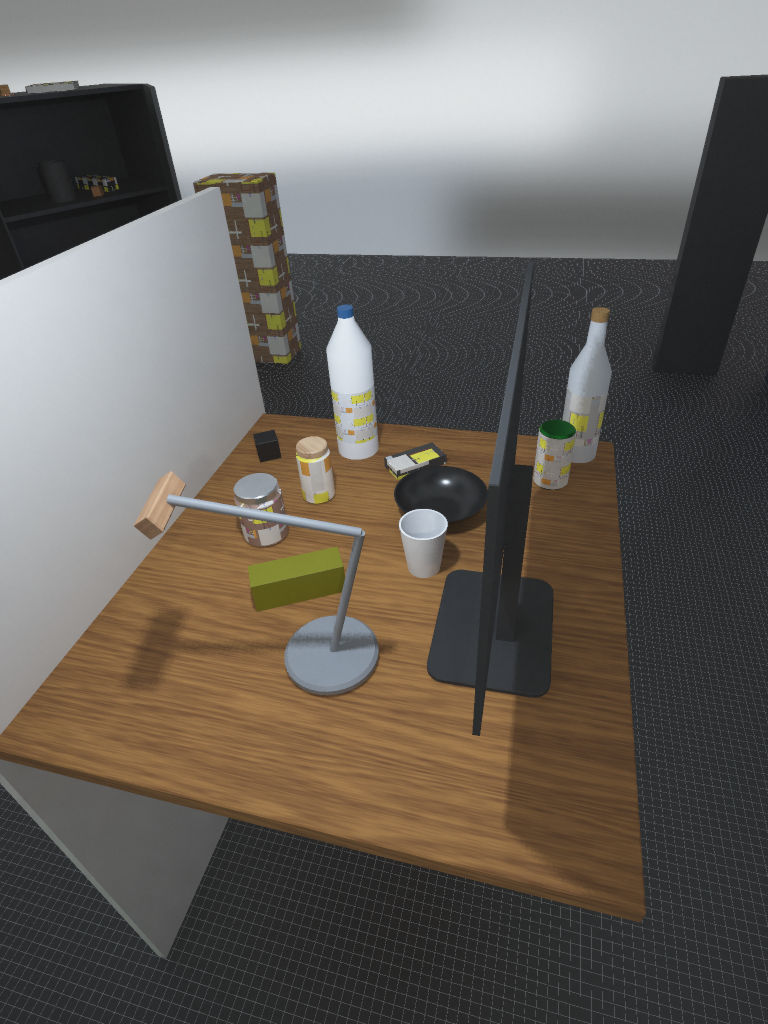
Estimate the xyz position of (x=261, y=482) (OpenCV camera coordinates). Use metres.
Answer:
(-0.212, -0.051, 1.035)

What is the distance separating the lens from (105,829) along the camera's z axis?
104.6 centimetres

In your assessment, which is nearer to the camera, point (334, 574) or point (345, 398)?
point (334, 574)

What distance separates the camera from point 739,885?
53.21 inches

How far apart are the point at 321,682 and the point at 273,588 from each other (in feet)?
0.594

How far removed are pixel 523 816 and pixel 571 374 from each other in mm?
781

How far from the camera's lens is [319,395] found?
332.8 cm

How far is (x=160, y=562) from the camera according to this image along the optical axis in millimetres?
1055

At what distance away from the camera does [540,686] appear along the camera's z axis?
80.2 centimetres

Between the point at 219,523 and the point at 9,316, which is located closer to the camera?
the point at 9,316

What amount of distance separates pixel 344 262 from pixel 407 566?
191.11 inches

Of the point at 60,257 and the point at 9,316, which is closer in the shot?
the point at 9,316

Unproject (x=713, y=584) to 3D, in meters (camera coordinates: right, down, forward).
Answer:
(1.138, 0.250, 2.066)

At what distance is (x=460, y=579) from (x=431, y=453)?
1.165 ft

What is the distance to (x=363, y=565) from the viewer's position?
40.15 inches

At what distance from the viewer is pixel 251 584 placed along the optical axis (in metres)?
0.919

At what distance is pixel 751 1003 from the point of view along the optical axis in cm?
119.0
